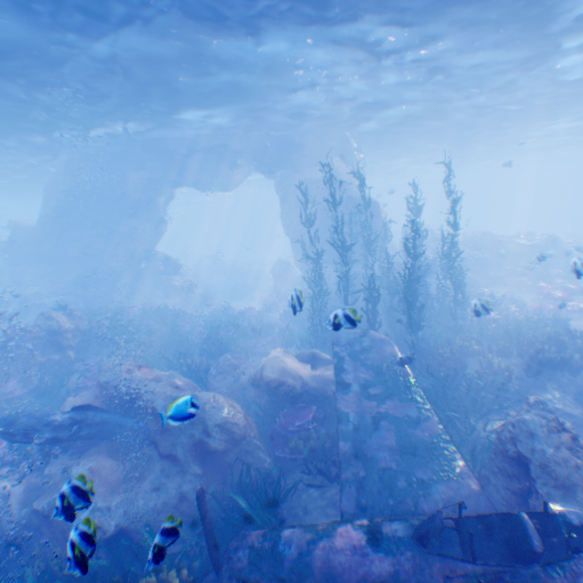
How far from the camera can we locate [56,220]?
26.7 meters

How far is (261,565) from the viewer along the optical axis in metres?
5.76

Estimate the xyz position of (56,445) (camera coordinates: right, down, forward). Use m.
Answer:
(-6.38, 4.12, 9.88)

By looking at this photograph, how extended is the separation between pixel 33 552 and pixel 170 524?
7548 mm

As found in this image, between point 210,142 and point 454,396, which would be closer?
point 454,396

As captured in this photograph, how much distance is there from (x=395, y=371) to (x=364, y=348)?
1.14m

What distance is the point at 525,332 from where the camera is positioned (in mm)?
15225

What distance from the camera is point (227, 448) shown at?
361 inches

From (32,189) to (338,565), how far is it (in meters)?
47.3

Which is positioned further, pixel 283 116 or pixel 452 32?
pixel 283 116

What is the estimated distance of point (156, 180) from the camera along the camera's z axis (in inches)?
1023

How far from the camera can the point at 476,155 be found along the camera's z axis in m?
43.8

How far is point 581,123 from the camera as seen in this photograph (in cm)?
3159

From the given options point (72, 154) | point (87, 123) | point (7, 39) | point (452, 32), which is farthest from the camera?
point (72, 154)

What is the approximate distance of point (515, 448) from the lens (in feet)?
22.3

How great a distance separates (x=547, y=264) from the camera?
2811 cm

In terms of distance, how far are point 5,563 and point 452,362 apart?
13096 mm

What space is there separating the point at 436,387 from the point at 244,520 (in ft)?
22.0

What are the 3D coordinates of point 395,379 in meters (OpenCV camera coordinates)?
(2.66, 2.23, 9.79)

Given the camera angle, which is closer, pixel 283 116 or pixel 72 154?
pixel 283 116

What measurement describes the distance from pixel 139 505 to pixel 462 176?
7180cm

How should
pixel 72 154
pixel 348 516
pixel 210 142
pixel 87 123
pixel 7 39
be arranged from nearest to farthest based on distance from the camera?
pixel 348 516 → pixel 7 39 → pixel 87 123 → pixel 210 142 → pixel 72 154

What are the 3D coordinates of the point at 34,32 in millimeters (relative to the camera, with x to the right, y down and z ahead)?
(-8131, -8202, 10613)
